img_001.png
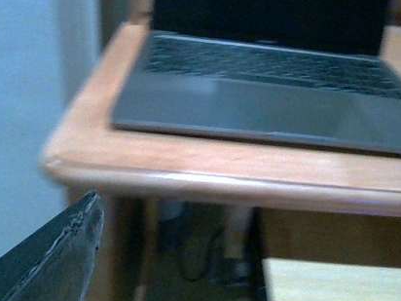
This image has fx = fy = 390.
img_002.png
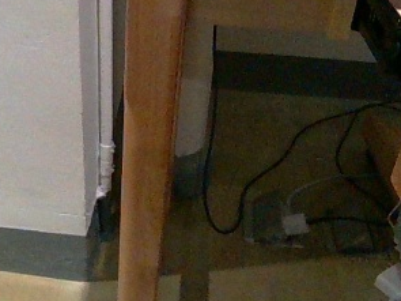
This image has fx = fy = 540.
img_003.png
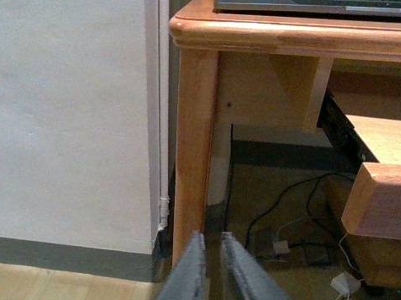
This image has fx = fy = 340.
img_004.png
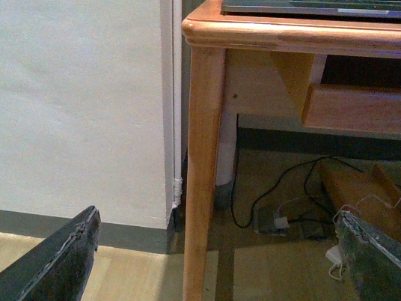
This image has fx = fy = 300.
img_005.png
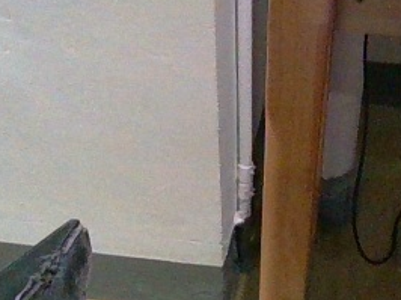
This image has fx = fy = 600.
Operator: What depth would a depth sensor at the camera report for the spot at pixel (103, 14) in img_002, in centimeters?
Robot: 75.8
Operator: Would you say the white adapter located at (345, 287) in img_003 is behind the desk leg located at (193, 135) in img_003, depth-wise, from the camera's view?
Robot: yep
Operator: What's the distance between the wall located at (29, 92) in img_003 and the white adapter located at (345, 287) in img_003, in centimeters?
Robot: 97.9
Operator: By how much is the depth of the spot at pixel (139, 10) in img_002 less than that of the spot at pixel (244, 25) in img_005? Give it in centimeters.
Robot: 42.5
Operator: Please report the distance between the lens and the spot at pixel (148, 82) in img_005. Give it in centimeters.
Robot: 76.2
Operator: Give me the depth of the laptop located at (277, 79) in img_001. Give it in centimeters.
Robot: 39.7
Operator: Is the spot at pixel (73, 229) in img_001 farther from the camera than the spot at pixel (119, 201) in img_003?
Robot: nope
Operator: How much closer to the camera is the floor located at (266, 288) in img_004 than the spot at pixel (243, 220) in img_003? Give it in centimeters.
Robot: 35.5
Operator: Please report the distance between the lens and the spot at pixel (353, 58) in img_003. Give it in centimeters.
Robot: 31.6
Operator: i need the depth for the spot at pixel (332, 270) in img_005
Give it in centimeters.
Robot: 106.7
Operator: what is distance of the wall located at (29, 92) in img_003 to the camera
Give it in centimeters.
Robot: 68.5
